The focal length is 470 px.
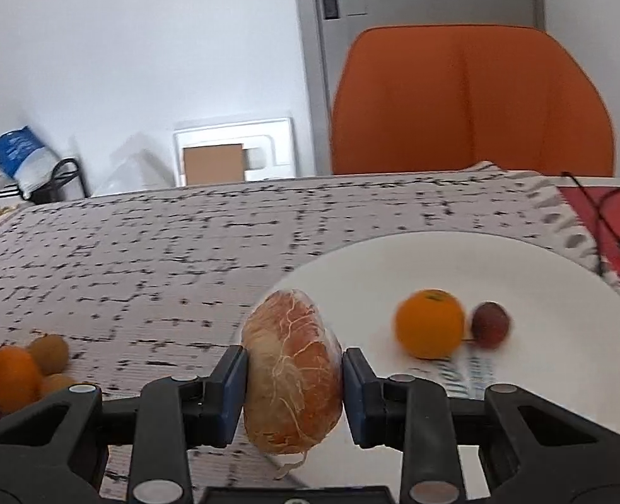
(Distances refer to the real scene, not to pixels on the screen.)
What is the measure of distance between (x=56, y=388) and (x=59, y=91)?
187.5 cm

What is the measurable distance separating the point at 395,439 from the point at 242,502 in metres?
0.048

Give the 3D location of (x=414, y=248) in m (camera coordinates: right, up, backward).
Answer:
(0.066, 0.002, -0.292)

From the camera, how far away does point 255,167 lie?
175.7 centimetres

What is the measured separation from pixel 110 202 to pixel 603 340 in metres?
0.519

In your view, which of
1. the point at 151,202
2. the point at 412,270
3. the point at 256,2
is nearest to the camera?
the point at 412,270

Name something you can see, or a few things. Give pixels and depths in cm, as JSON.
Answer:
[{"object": "white plate", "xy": [568, 269], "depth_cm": 24.4}, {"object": "small red fruit", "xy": [491, 325], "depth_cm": 23.5}]

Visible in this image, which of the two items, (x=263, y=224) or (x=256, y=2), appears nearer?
(x=263, y=224)

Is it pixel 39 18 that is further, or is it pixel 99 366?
pixel 39 18

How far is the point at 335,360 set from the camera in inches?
5.01

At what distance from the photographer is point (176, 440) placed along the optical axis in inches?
2.77

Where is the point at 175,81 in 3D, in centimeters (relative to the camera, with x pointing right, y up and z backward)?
(-50.6, 64.6, -165.0)

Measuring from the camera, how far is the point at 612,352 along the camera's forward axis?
0.194 metres

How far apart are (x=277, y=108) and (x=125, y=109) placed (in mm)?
622

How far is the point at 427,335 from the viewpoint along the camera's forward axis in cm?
23.1

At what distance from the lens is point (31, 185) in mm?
1672

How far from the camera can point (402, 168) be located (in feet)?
2.259

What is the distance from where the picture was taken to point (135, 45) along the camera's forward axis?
159.0 cm
